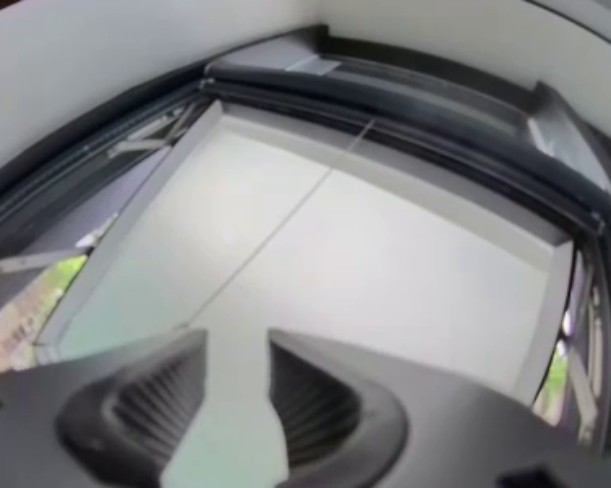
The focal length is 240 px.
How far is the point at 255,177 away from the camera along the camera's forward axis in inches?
18.84

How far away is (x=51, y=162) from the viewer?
25.4 centimetres

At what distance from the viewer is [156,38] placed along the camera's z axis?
1.141 ft

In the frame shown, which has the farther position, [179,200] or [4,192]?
[179,200]

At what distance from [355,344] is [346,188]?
0.261m

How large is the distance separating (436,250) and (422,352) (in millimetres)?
157

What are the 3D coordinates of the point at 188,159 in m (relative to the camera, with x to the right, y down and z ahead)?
(-0.272, -0.202, 0.513)

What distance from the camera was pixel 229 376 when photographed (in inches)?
14.09

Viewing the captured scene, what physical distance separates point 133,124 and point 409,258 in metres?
0.551

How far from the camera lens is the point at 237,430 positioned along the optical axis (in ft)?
1.080

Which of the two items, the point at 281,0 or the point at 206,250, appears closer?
the point at 206,250

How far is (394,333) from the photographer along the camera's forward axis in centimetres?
36.9

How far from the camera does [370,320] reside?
0.378 metres

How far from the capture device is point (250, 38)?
1.934 feet

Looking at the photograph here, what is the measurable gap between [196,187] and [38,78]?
38.7 centimetres

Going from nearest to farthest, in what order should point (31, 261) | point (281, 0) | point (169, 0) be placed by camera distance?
point (31, 261) < point (169, 0) < point (281, 0)

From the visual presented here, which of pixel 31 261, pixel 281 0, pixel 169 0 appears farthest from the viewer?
pixel 281 0

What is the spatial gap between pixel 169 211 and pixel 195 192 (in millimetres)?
74

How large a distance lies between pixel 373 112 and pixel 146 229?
1.663 feet

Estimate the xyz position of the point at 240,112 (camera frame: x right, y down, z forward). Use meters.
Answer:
(-0.141, -0.312, 0.514)

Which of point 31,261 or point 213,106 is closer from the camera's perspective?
point 31,261

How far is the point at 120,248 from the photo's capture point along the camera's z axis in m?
0.451

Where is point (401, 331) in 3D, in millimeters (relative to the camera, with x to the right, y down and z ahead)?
(144, 129, 368)
